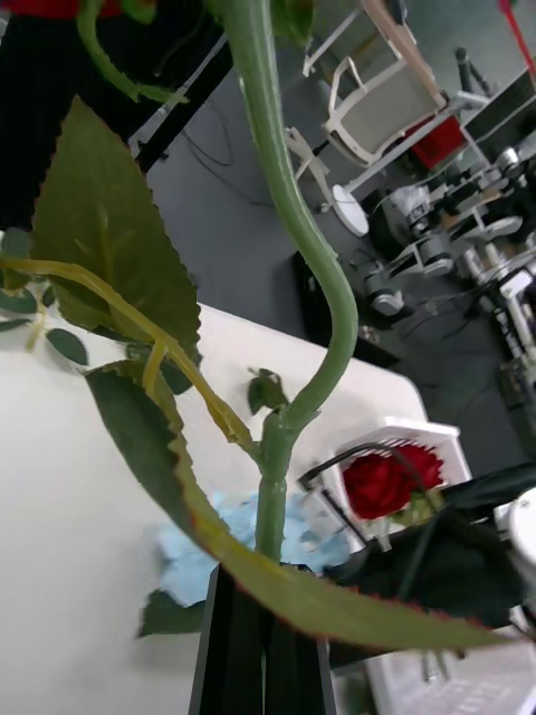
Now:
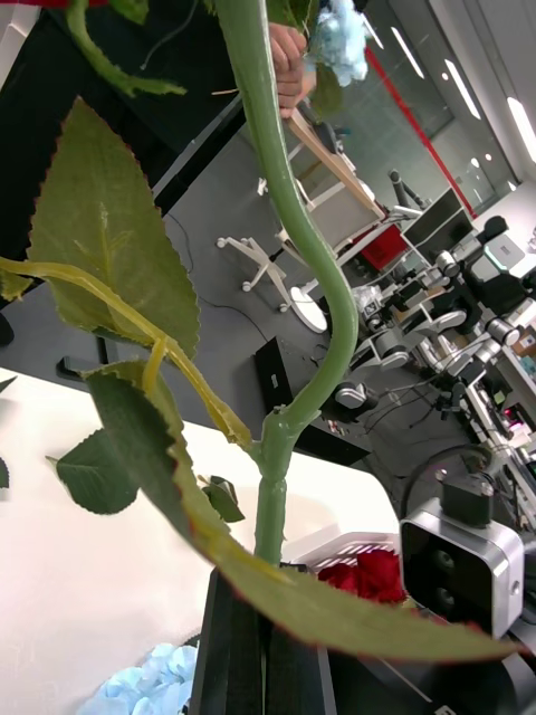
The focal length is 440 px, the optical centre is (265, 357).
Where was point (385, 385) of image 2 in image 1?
[424, 294]
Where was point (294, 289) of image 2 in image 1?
[336, 188]
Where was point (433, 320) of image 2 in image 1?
[485, 226]
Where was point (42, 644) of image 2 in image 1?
[124, 495]
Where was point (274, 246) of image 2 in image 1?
[318, 137]
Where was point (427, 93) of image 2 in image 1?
out of view
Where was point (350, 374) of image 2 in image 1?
[389, 280]
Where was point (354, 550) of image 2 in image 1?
[389, 442]
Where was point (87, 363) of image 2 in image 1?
hidden
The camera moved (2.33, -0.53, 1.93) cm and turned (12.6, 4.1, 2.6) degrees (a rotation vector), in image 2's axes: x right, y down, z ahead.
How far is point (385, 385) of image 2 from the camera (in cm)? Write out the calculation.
Same point in image 1: (424, 294)
Lens distortion: small
Without the rotation = (424, 294) rotated by (-12.6, -4.1, -2.6) degrees = (387, 385)
Disparity in x = 387 - 385 = 2 px, too small to triangulate
Estimated depth: about 385.3 cm
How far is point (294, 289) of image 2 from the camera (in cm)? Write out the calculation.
Same point in image 1: (336, 188)
Lens distortion: small
Without the rotation = (336, 188) rotated by (-12.6, -4.1, -2.6) degrees = (296, 291)
Disparity in x = 296 - 294 = 2 px, too small to triangulate
Estimated depth: about 376.4 cm
